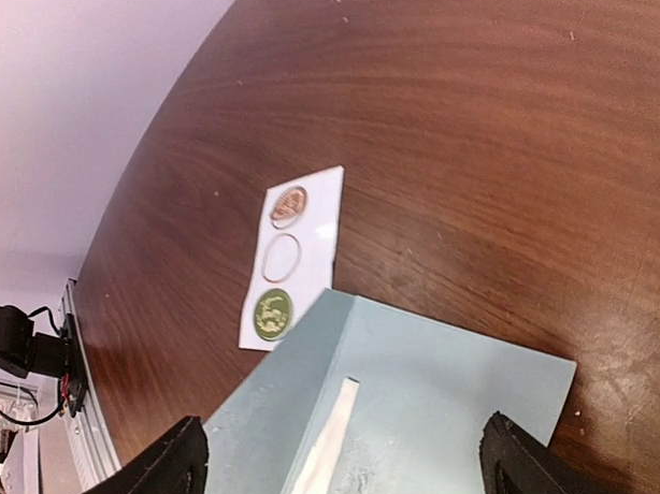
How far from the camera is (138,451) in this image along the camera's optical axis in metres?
0.267

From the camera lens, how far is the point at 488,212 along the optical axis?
158 mm

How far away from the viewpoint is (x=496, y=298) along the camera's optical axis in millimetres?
143

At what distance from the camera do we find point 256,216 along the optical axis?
0.861 feet

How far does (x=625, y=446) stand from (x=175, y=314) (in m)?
0.313

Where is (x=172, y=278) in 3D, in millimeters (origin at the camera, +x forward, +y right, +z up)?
(312, -144, -29)

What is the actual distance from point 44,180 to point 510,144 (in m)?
0.682

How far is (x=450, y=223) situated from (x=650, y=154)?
0.343ft

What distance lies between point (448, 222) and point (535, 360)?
7.6cm

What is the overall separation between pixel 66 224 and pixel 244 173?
48.7cm

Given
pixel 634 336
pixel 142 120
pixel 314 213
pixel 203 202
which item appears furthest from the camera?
pixel 142 120

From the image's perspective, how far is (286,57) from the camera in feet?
1.090

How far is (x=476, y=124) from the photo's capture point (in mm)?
177

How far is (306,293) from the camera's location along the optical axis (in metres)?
0.206

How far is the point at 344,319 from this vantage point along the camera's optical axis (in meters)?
0.182

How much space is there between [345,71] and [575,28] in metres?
0.171

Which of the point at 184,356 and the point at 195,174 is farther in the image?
the point at 195,174

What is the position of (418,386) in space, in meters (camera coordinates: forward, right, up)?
(0.148, 0.038, -0.061)

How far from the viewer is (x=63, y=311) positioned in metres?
0.558

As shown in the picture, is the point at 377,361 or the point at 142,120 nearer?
the point at 377,361

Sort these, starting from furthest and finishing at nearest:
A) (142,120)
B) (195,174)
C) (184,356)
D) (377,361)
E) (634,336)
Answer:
(142,120), (195,174), (184,356), (377,361), (634,336)

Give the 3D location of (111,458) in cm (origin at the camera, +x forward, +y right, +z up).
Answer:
(29.7, -23.6, -22.5)

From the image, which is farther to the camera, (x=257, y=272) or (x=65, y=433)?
(x=65, y=433)
